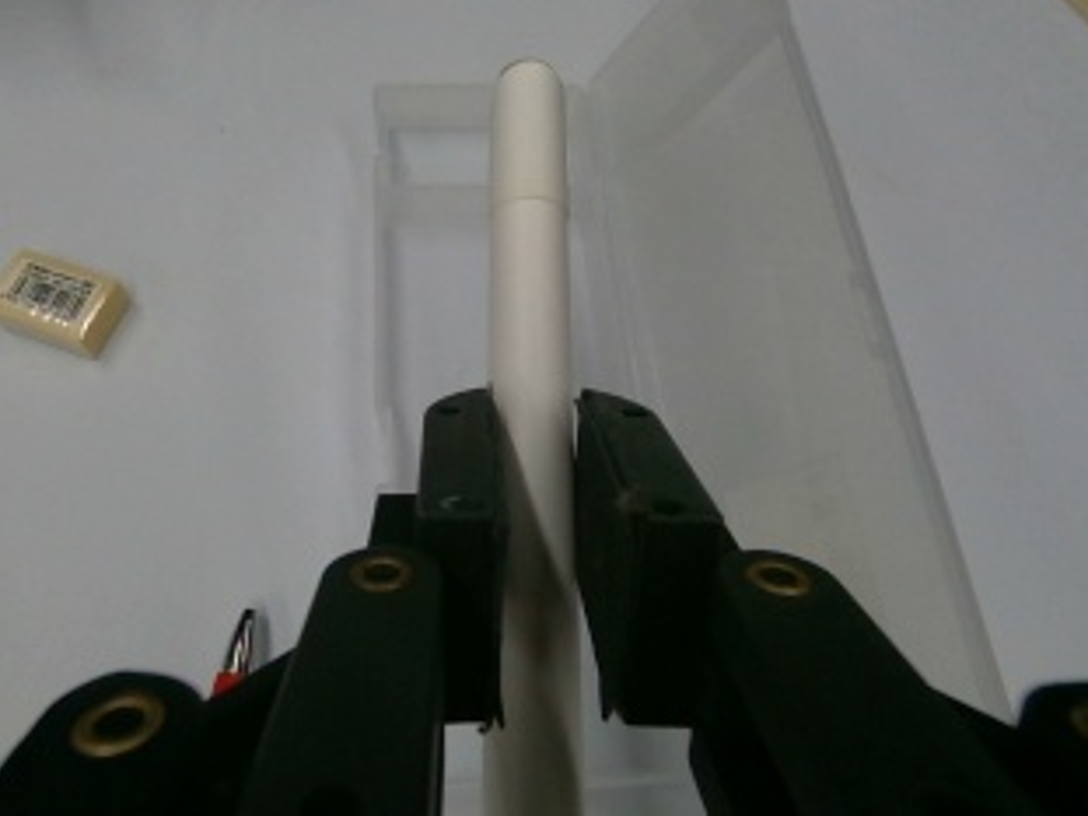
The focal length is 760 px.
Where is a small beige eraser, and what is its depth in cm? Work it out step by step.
Location: (54, 299)
Edges: (43, 341), (69, 265)
Apparent size = √((69 - 43)² + (341 - 265)²) = 80 px
True size ≈ 2.4 cm
Depth = focal length × true size / apparent size = 760 × 2.4 / 80 = 22.8 cm
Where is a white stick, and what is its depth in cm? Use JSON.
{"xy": [533, 751], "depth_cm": 8.2}
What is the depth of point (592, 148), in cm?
26.8
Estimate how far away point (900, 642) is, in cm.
13.7
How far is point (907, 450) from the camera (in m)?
0.14
